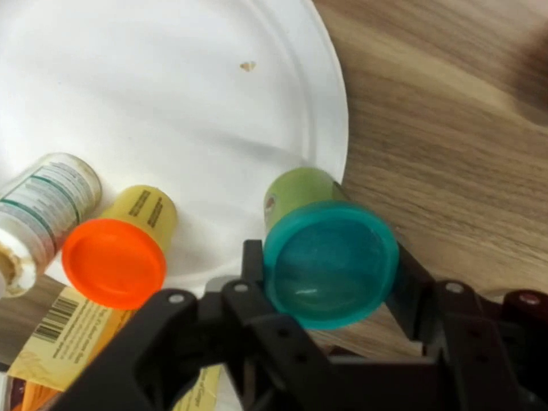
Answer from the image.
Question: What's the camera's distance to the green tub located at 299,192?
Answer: About 17.3 centimeters

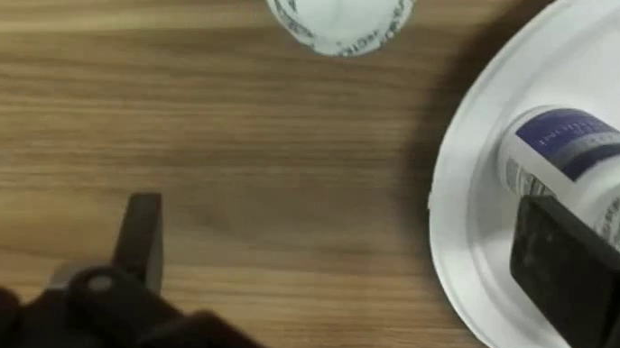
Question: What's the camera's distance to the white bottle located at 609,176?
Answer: About 22.8 centimeters

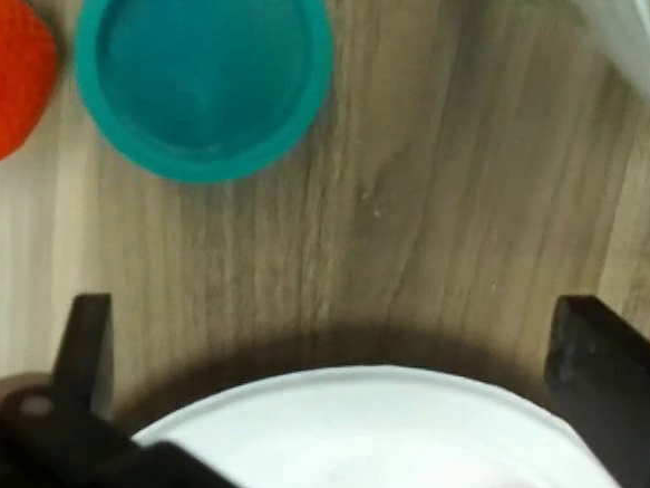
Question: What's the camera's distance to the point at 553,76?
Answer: About 23.5 centimeters

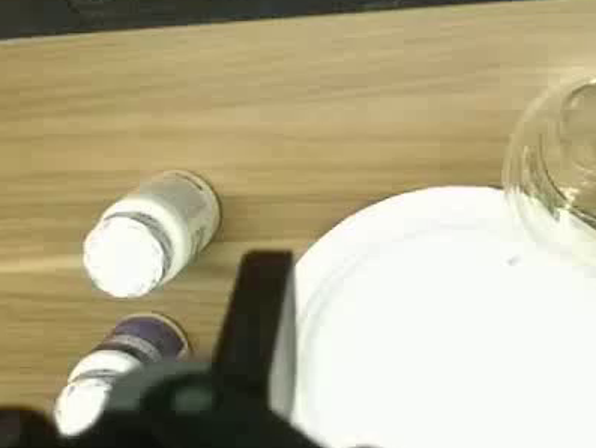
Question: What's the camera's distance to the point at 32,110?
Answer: About 61.1 centimeters

